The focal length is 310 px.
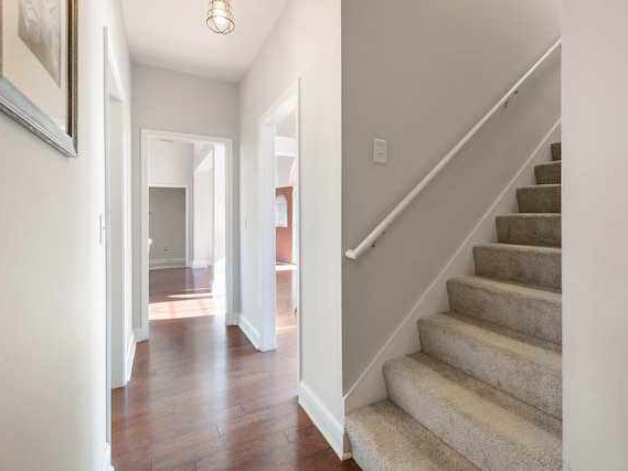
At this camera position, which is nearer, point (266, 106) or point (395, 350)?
point (395, 350)

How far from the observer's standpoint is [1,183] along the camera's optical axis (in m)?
0.63

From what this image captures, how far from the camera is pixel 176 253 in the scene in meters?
8.87

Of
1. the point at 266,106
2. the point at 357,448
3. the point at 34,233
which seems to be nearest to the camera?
the point at 34,233

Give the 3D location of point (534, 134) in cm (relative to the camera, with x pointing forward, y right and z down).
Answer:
(229, 165, -76)

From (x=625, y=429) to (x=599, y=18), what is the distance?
100 cm

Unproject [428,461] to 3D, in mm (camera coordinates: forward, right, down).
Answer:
(1287, 478, 938)

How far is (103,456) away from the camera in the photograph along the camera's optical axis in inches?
57.7

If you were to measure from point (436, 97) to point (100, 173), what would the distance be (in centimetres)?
187

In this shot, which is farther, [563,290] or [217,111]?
[217,111]

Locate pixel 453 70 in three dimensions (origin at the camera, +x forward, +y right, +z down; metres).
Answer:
(1.90, 0.86, -1.02)

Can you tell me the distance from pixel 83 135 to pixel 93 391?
40.9 inches

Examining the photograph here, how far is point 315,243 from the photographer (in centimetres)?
190

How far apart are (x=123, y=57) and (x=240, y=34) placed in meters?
0.94

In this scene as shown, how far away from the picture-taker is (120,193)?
2.37m

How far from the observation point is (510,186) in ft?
7.22

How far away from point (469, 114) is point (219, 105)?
267 cm

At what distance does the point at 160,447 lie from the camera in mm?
1699

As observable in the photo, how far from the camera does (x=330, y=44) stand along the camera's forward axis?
5.52 feet

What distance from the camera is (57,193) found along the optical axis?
95 cm

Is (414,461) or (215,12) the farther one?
(215,12)

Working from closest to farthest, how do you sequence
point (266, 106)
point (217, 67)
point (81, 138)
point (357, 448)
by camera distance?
point (81, 138), point (357, 448), point (266, 106), point (217, 67)

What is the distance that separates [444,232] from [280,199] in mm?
8024
